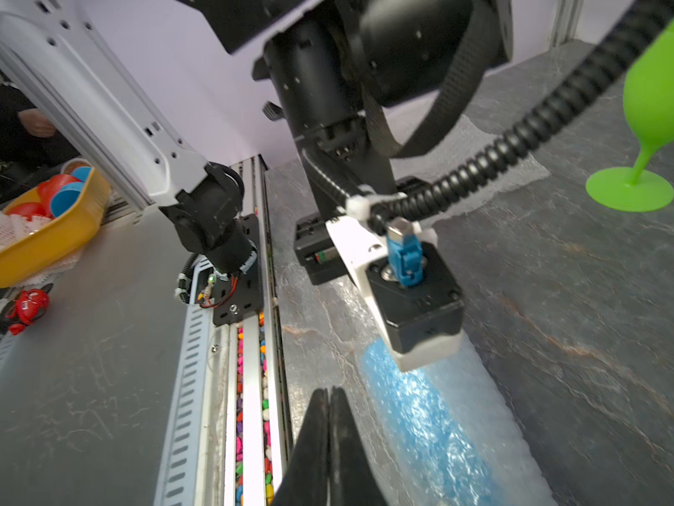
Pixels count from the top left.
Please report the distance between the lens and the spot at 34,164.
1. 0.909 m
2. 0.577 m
1.
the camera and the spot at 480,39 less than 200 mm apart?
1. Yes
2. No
1.
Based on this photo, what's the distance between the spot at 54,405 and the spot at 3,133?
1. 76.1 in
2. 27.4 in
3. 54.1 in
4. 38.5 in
4.
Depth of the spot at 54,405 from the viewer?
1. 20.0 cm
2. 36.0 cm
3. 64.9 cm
2.
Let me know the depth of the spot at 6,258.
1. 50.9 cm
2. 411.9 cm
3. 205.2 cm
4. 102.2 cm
1.
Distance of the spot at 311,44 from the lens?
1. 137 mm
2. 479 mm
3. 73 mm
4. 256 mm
1.
